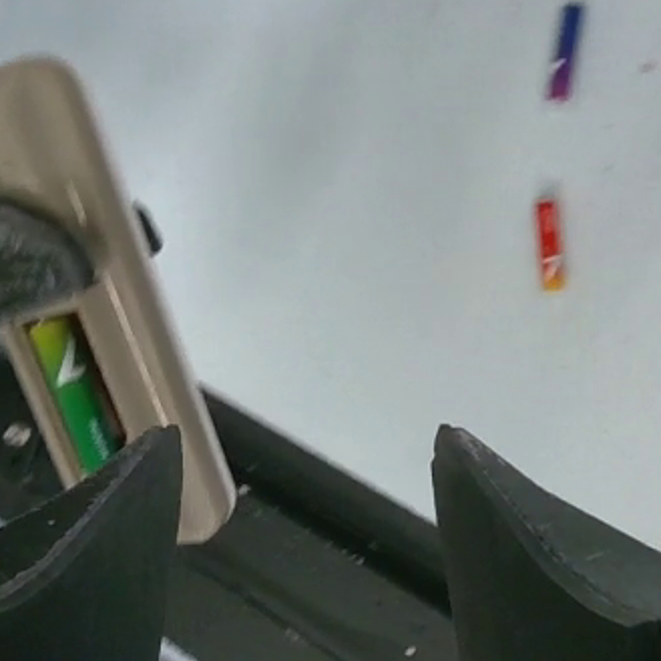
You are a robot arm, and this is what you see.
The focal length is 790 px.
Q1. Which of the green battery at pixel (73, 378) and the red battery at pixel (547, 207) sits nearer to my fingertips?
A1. the green battery

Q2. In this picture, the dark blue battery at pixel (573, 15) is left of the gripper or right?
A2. right

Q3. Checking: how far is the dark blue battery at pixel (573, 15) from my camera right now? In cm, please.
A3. about 35.8 cm

